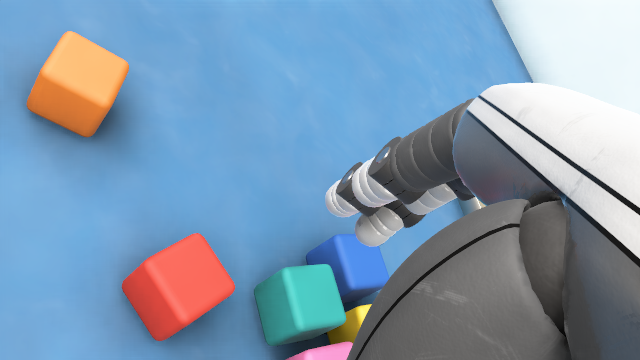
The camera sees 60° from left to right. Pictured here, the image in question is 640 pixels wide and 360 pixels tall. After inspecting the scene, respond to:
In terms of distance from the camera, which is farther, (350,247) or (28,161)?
(350,247)

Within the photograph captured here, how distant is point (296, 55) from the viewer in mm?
504

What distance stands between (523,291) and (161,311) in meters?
0.239

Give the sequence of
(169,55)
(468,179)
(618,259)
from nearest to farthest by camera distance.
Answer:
(618,259) → (468,179) → (169,55)

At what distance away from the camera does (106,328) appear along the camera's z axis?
0.290m

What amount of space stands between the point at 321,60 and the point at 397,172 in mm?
377

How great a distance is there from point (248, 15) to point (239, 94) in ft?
0.312

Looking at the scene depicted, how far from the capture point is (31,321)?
270 millimetres

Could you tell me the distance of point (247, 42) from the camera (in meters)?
0.470

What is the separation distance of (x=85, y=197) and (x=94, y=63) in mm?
77

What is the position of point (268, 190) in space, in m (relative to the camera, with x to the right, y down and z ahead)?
(-0.038, 0.008, 0.406)

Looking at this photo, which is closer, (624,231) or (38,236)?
(624,231)

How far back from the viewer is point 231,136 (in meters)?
0.408

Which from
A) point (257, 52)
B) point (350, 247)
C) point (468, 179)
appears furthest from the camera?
point (257, 52)

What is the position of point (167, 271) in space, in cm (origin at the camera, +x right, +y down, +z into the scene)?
(-7.8, 4.7, 28.2)

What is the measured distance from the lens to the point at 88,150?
0.332 m

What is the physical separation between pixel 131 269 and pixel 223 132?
13.1cm

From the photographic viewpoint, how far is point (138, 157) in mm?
351

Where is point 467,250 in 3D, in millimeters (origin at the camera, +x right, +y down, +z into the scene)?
(23, 11, 85)

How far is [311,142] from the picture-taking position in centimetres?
46.0

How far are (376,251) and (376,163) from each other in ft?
0.712

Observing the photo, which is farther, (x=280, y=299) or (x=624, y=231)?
(x=280, y=299)

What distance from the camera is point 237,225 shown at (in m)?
0.373
